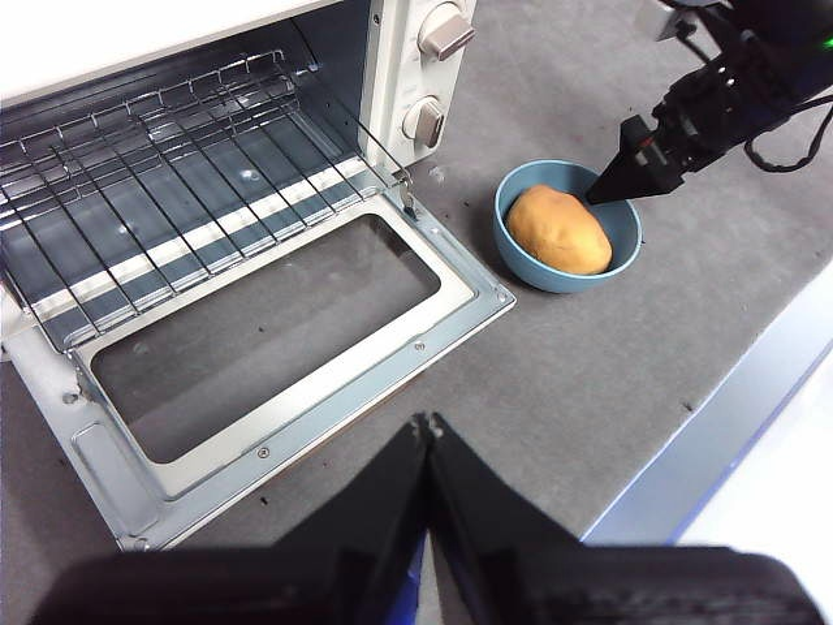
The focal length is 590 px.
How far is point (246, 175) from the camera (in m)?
0.485
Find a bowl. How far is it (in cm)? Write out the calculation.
Location: (617, 218)
Edge pixels: (493, 226), (641, 226)
Size in pixels = 641 - 493 = 148 px
True size ≈ 11.9 cm
Depth = focal length · true size / size in pixels = 590 · 11.9 / 148 = 47.4 cm
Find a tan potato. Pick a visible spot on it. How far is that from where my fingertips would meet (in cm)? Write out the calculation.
Where the fingertips would meet: at (430, 455), depth ≈ 12.3 cm
Tan potato: at (551, 224), depth ≈ 46.4 cm
Ahead = object depth - fingertip depth = 46.4 - 12.3 = 34.1 cm
Right of the fingertips ≈ 9.7 cm
Down from the fingertips ≈ -9.9 cm
Total distance = √(ahead² + right² + down²) = √(34.1² + 9.7² + (-9.9)²) = 36.8 cm
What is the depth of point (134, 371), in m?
0.408
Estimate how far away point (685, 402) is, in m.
0.464
